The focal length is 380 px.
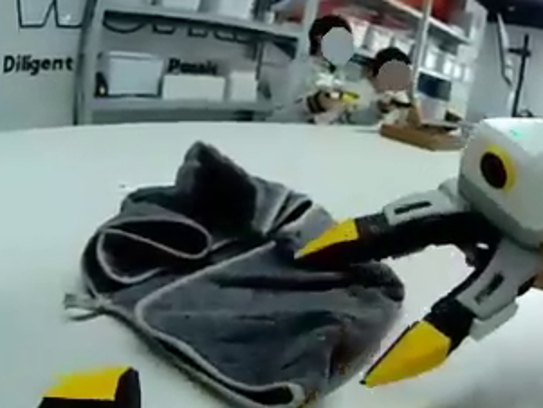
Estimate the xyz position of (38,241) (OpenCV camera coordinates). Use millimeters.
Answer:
(-271, 40, 379)

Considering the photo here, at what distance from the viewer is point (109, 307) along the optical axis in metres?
0.284

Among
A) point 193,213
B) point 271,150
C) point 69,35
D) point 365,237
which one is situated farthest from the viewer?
point 69,35

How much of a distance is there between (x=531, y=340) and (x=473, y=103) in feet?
18.139

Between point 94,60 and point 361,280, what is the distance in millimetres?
2060

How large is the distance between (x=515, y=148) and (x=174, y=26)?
2894 mm

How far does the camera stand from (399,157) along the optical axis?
1079mm

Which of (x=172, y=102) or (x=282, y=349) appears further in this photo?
(x=172, y=102)

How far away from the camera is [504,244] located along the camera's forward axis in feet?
0.688

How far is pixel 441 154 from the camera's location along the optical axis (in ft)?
4.242

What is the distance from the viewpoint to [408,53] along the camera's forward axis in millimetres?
3482

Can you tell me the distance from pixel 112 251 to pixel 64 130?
79.7 cm

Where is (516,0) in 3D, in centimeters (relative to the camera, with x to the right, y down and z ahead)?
(327.1, -293.5, 401.0)

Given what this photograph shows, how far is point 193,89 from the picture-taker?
2.513 m

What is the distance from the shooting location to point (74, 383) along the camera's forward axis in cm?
9.0

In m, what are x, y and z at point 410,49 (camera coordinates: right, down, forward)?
(1.358, -1.597, 3.507)

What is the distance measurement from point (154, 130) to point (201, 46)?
80.86 inches

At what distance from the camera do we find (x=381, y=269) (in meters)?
0.338

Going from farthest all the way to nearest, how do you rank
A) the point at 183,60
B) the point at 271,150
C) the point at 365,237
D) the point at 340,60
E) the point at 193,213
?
the point at 183,60 > the point at 340,60 > the point at 271,150 > the point at 193,213 > the point at 365,237

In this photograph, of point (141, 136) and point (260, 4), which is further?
point (260, 4)

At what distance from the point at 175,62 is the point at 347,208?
254.6cm

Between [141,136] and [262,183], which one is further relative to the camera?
[141,136]

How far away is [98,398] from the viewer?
0.086 m
